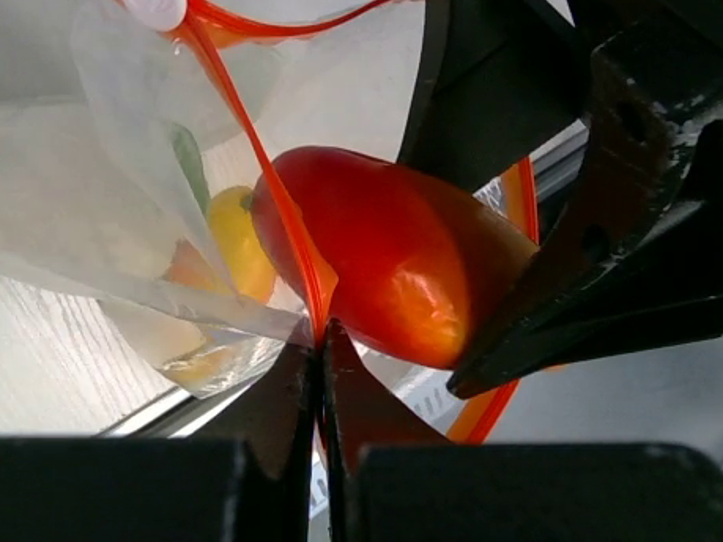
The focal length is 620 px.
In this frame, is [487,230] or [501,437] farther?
[501,437]

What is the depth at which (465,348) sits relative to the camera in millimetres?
176

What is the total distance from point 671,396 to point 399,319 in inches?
27.05

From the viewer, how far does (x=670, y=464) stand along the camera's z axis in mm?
34

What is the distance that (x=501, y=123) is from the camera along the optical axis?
0.628 ft

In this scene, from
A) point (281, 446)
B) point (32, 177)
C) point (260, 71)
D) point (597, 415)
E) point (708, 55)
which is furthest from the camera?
point (597, 415)

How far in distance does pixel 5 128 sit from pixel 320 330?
262 mm

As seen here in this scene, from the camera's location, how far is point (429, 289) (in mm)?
164

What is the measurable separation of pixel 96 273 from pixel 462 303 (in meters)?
0.245

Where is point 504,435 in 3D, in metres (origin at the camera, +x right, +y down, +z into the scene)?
(0.132, 0.152, 0.582)

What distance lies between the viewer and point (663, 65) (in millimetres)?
100

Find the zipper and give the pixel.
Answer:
[273, 189]

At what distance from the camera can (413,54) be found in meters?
0.446

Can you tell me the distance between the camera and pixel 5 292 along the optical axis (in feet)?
1.056

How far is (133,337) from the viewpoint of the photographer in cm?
36.0

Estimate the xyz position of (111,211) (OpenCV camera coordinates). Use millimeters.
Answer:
(-142, -33, 340)
